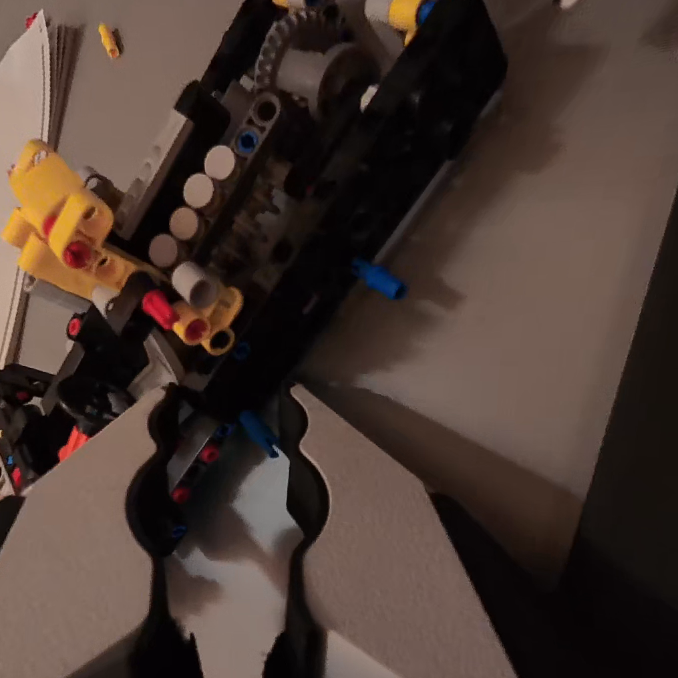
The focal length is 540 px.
Query: Pixel 460,491 and pixel 334,463: which one is nearer to the camera?
(A) pixel 334,463 (B) pixel 460,491
Result: A
Query: Pixel 308,648 and pixel 78,49: which one is nearer to the camera?
(A) pixel 78,49 (B) pixel 308,648
Result: B
Query: Pixel 507,332 and pixel 512,626: which one is nearer to the camera?
(A) pixel 507,332 (B) pixel 512,626
Result: B
Query: Quick one: depth of pixel 247,568?
(A) 306 mm (B) 645 mm (C) 69 mm (D) 145 mm
Result: D
